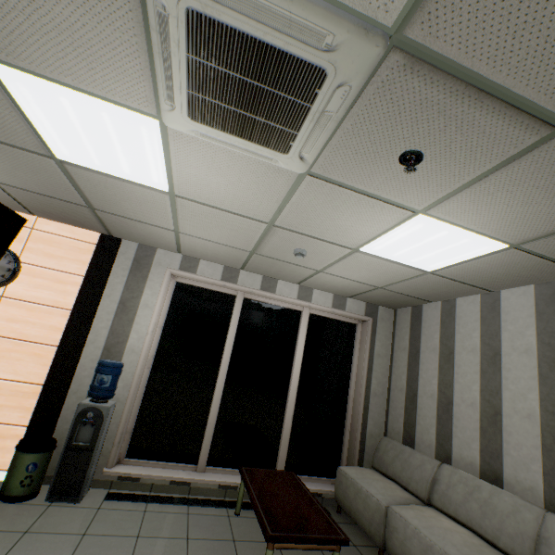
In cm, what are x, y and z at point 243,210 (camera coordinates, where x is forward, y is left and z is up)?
(292, 33, 65)

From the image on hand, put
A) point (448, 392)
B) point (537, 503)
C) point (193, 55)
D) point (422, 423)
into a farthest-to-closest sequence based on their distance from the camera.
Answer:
point (422, 423)
point (448, 392)
point (537, 503)
point (193, 55)

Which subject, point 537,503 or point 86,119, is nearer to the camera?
point 86,119

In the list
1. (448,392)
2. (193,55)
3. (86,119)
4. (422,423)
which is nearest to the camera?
(193,55)

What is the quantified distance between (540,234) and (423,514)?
125 inches

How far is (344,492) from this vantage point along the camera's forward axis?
4213 mm

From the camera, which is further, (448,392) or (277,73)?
(448,392)

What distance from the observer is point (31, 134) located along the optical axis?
2.38 m

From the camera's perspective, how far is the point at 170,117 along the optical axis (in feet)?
6.00

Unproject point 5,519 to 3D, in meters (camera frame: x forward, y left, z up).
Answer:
(2.94, 2.68, -2.38)

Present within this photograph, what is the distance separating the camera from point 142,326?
4382 mm

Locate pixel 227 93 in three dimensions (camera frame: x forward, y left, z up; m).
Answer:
(1.57, 0.26, 0.97)

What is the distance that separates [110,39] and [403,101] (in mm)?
1470

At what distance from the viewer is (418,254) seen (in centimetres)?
310

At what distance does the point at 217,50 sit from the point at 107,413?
398cm

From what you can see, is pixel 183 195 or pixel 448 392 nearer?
pixel 183 195

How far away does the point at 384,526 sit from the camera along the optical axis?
11.1ft

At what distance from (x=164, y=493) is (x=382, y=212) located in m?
4.47

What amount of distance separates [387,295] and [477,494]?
104 inches

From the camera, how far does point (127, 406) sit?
13.4 ft

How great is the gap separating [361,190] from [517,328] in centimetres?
268

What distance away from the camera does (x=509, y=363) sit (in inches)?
131

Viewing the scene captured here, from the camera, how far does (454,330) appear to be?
13.7ft
